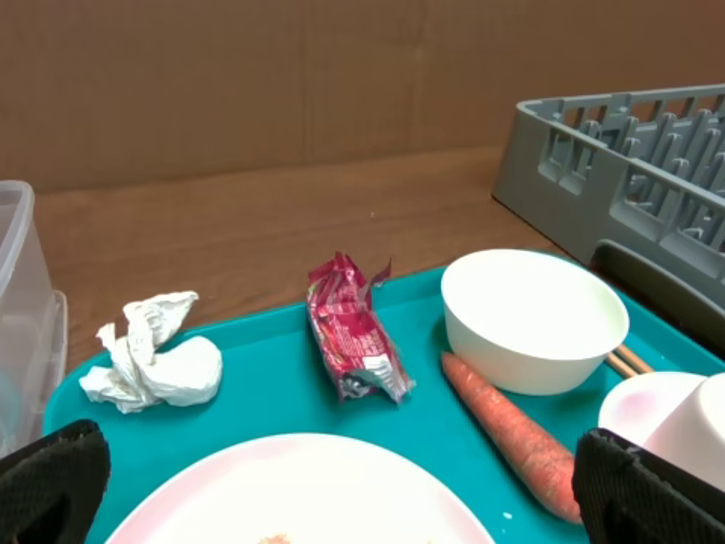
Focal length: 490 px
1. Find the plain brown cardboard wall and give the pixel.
(310, 76)
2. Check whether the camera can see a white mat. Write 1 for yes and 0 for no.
0
